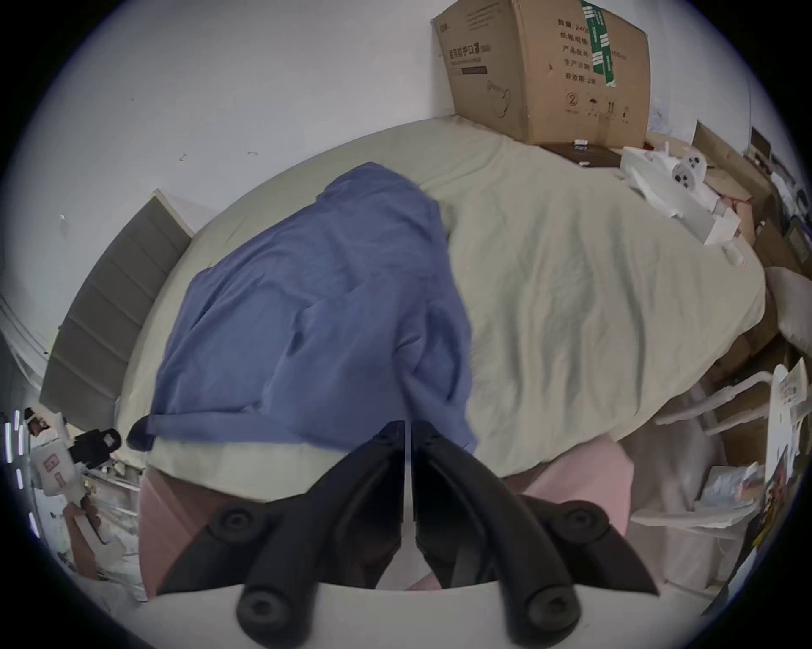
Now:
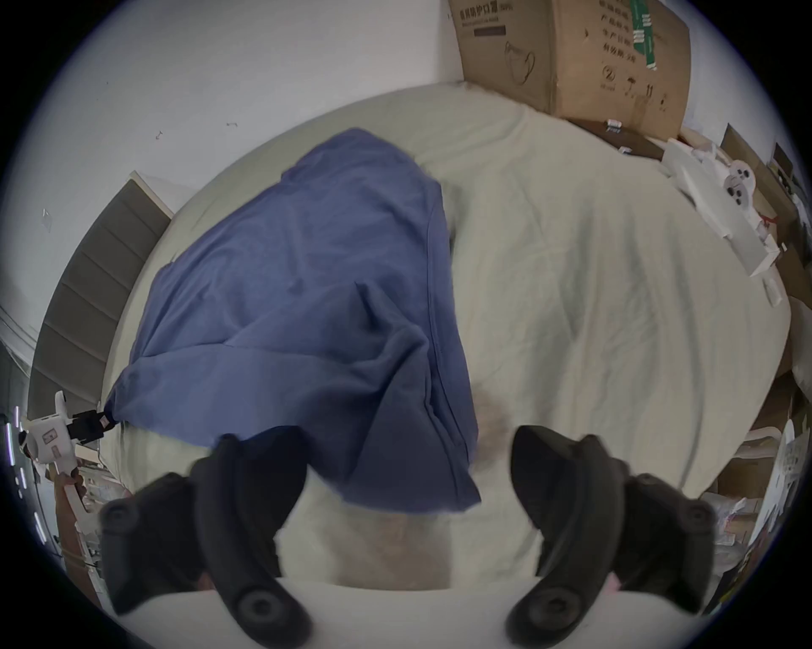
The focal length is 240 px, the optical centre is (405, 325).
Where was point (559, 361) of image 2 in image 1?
[518, 295]
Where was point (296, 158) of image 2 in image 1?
[321, 185]
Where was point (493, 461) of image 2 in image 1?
[483, 351]
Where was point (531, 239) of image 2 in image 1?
[500, 233]
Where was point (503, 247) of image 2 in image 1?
[481, 239]
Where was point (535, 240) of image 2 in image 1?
[502, 233]
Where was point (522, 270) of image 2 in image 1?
[493, 250]
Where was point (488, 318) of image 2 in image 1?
[472, 277]
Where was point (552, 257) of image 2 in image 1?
[513, 242]
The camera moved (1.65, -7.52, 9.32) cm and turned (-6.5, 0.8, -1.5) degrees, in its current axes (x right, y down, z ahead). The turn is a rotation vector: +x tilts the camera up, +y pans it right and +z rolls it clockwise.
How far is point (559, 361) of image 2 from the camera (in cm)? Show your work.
In image 1: (518, 295)
Lens distortion: too large to triangulate
Depth ≈ 13.0 cm
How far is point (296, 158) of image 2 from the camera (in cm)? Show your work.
In image 1: (321, 185)
Lens distortion: too large to triangulate
Depth ≈ 40.0 cm
